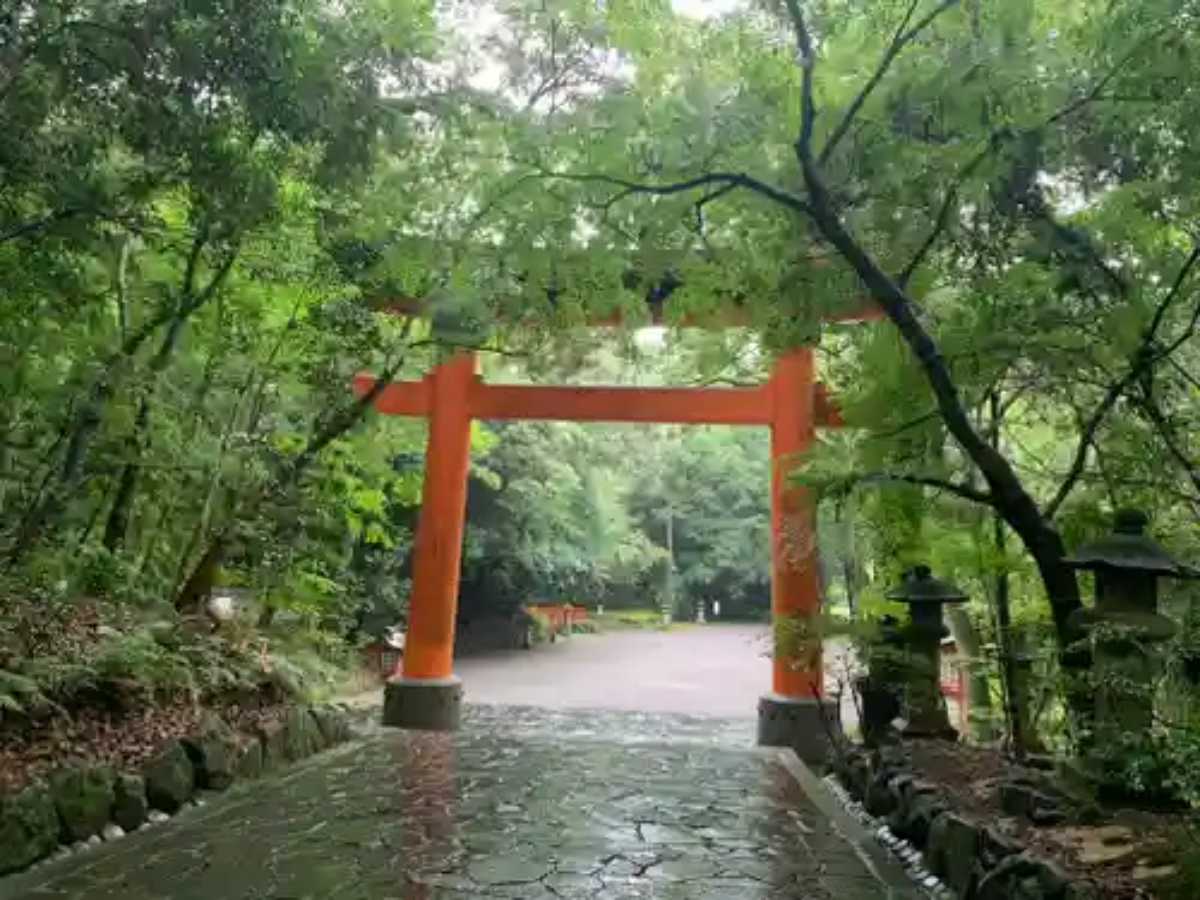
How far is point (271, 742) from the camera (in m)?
7.055
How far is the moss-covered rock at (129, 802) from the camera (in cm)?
515.6
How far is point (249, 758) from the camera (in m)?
6.615
